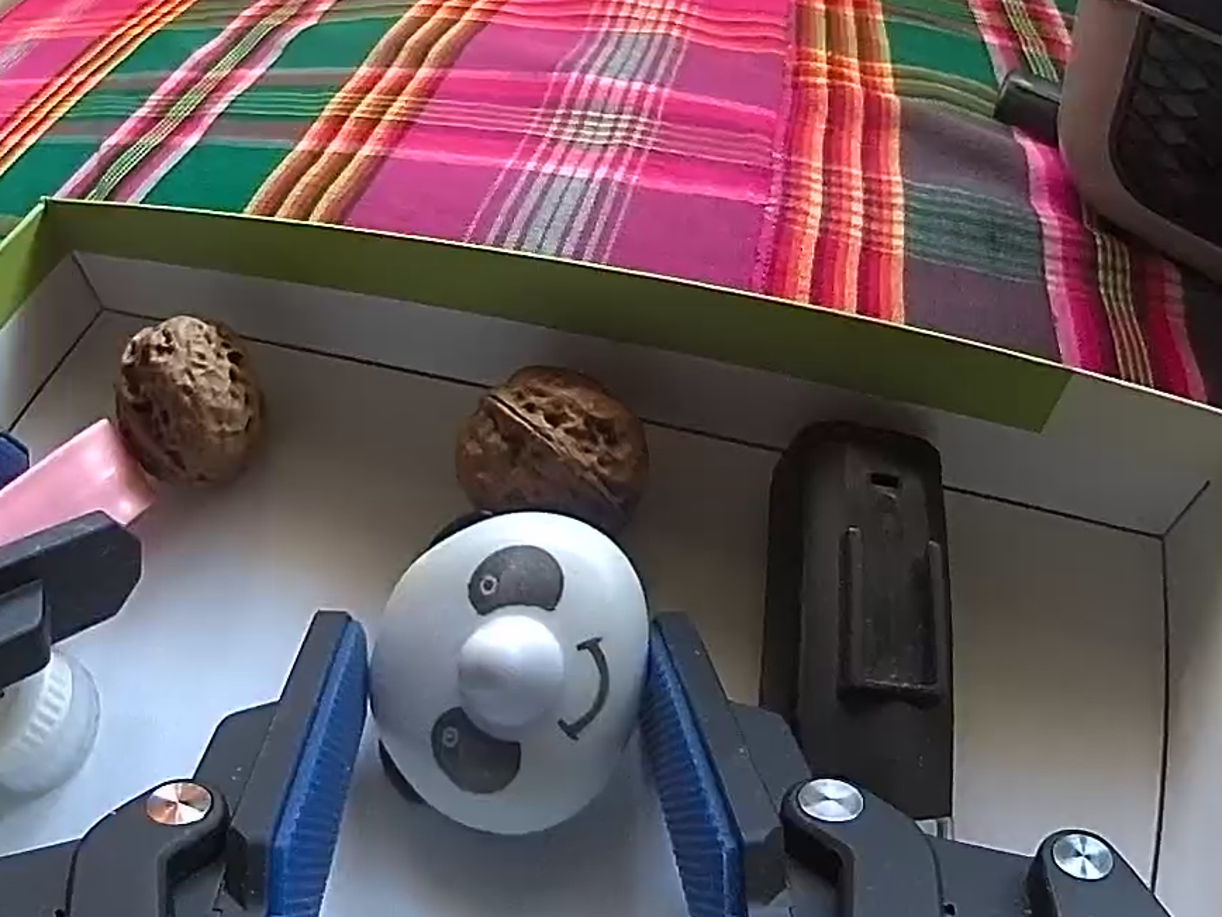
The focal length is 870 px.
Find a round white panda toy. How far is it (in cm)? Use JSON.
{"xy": [511, 641], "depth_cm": 10.6}
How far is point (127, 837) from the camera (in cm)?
6.9
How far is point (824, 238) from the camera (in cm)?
18.2
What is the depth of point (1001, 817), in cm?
10.3
